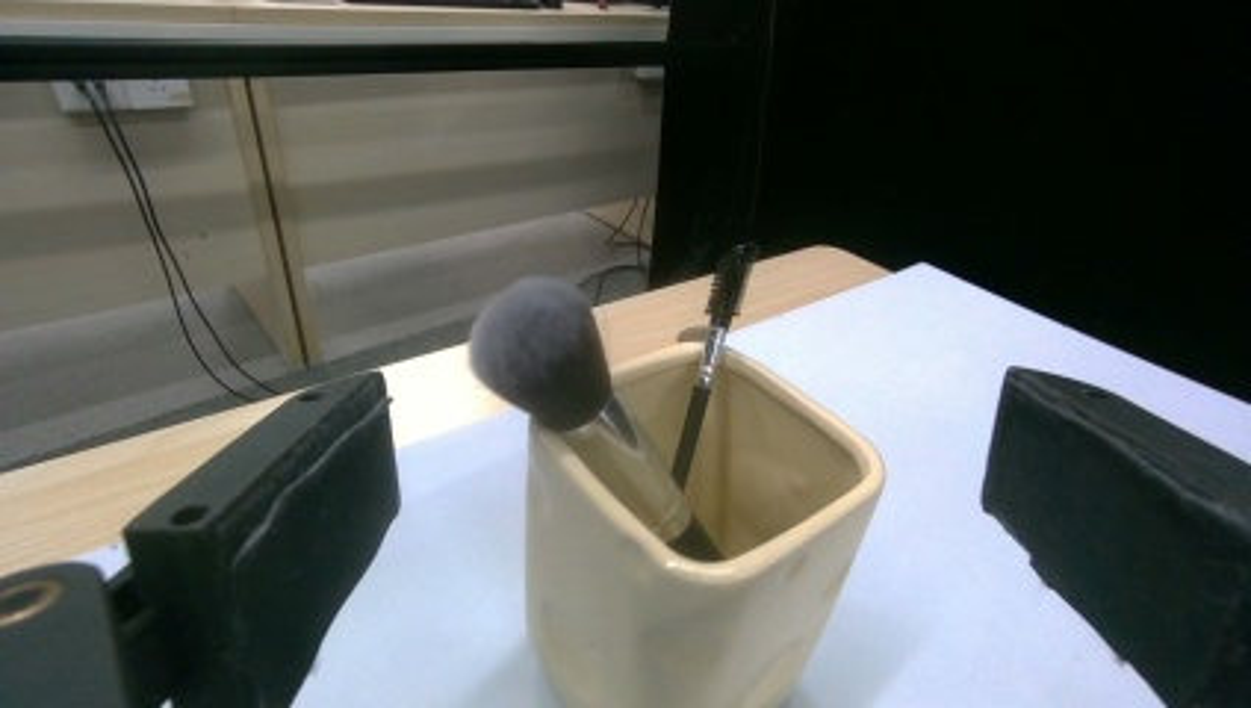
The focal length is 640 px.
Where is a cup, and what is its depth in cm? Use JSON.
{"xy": [662, 629], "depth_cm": 14.9}
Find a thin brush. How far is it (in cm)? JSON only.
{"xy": [736, 264], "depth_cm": 21.1}
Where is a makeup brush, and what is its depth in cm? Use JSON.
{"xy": [535, 346], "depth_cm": 15.5}
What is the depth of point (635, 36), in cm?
114.5
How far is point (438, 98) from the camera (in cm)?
133.5
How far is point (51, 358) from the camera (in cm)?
114.7
